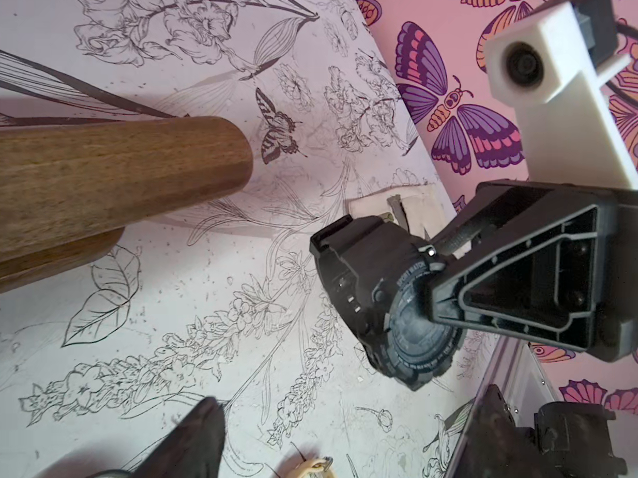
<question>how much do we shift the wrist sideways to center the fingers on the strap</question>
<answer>23 millimeters to the left</answer>
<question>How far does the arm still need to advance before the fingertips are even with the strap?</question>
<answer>99 millimeters</answer>
